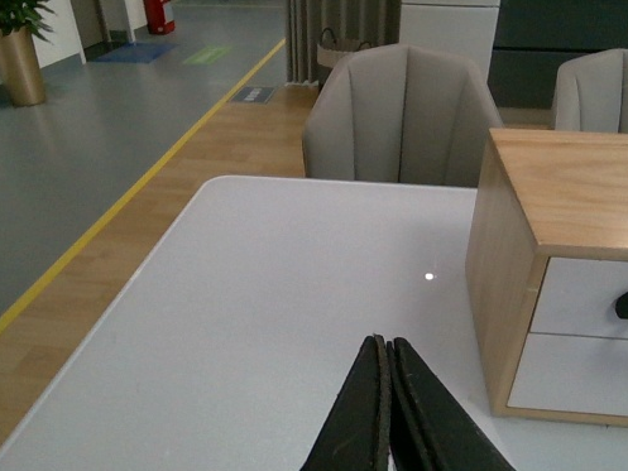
Question: Let me know the depth of point (x=509, y=422). Report lengths in m. Answer in a sentence.
Answer: The photo places point (x=509, y=422) at a depth of 0.48 m.

Question: Let me know the depth of point (x=455, y=114). Report lengths in m. Answer in a sentence.
Answer: The photo places point (x=455, y=114) at a depth of 1.03 m.

Question: Let me know the depth of point (x=167, y=357). Report lengths in m. Answer in a sentence.
Answer: The photo places point (x=167, y=357) at a depth of 0.58 m.

Question: Let me know the depth of point (x=564, y=360). Report lengths in m. Answer in a sentence.
Answer: The photo places point (x=564, y=360) at a depth of 0.43 m.

Question: Let me know the depth of point (x=402, y=124). Report lengths in m. Answer in a sentence.
Answer: The photo places point (x=402, y=124) at a depth of 1.09 m.

Question: Let me know the depth of point (x=258, y=390). Report lengths in m. Answer in a sentence.
Answer: The photo places point (x=258, y=390) at a depth of 0.54 m.

Question: distance from camera to point (x=99, y=447), in m? Answer in a sentence.
Answer: The estimated depth of point (x=99, y=447) from the camera is 0.48 m.

